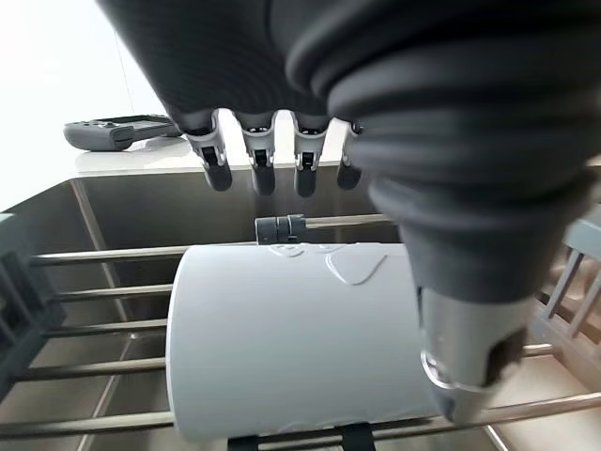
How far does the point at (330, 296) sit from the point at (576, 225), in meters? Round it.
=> About 0.17 meters, straight-line.
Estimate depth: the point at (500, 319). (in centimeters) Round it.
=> Approximately 6 centimeters.
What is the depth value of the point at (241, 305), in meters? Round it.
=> Approximately 0.09 meters.
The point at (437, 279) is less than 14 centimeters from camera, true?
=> Yes
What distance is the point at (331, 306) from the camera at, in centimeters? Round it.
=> It's 10 centimeters away.
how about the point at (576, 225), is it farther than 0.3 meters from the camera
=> No
